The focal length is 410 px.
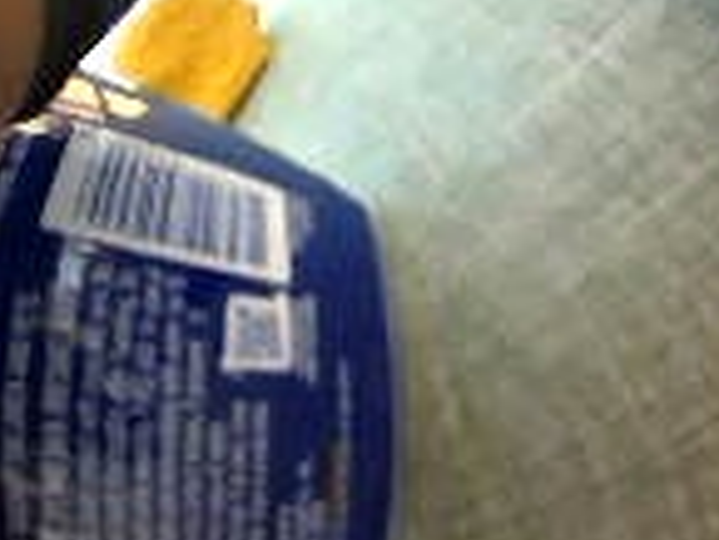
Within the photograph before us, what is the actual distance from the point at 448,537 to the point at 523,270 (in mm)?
53

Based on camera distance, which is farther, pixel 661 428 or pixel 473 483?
pixel 473 483

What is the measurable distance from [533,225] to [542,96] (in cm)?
2.7

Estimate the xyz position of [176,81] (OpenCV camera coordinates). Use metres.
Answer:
(-0.099, -0.098, 0.187)

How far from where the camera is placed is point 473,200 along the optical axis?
0.267 feet

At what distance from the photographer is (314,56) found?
16.2 cm

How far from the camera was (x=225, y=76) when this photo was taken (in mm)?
188

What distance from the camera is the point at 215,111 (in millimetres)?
197

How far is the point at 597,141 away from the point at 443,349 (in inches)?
1.92

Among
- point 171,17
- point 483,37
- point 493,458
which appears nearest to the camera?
point 493,458

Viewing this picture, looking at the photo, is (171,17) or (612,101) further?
(171,17)

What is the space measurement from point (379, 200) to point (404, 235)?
1.6 centimetres

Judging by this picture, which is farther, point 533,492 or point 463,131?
point 463,131

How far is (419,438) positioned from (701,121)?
7.6 cm

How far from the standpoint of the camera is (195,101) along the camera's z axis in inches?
7.62

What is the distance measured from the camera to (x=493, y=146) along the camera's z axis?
0.261ft

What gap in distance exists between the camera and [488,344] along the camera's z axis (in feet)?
0.234

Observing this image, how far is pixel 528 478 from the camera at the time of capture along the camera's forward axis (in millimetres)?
58

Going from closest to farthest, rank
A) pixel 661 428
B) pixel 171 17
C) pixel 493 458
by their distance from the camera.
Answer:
1. pixel 661 428
2. pixel 493 458
3. pixel 171 17

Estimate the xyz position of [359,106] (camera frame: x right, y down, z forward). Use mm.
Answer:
(0, -53, 125)

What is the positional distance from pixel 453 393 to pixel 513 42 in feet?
0.255

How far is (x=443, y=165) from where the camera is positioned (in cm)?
9.1

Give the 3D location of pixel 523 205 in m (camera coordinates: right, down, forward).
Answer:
(0.031, -0.012, 0.071)
